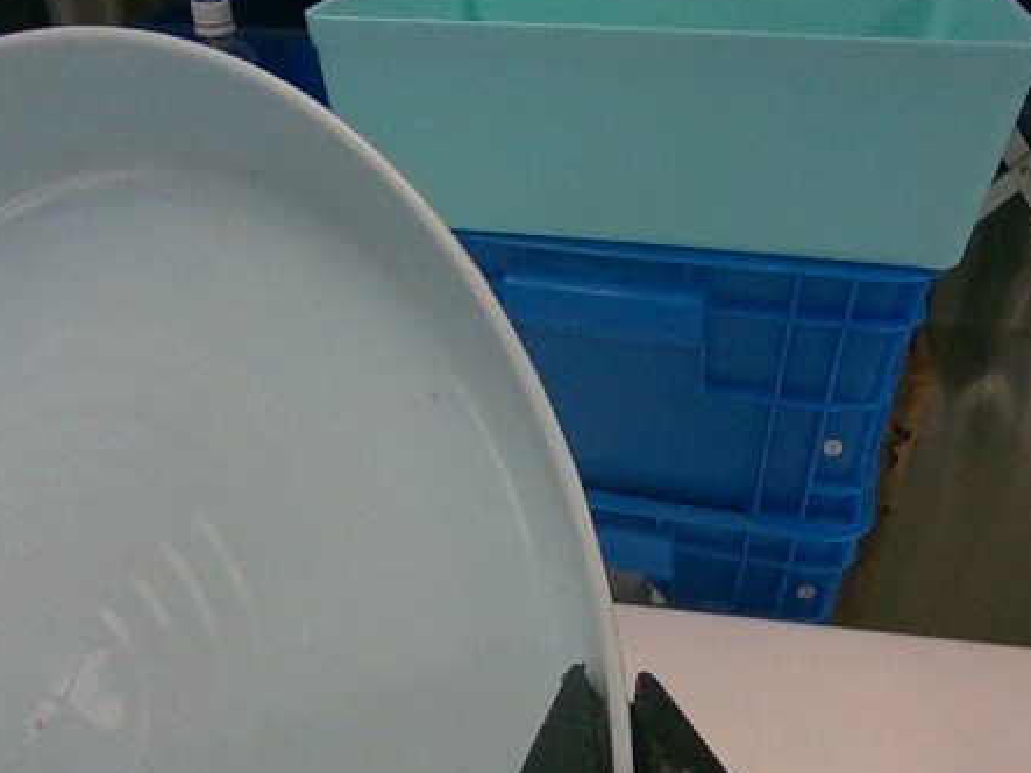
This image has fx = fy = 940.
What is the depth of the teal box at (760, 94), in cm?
41.6
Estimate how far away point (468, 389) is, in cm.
10.6
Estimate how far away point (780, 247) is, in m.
0.446
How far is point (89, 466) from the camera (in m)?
0.135
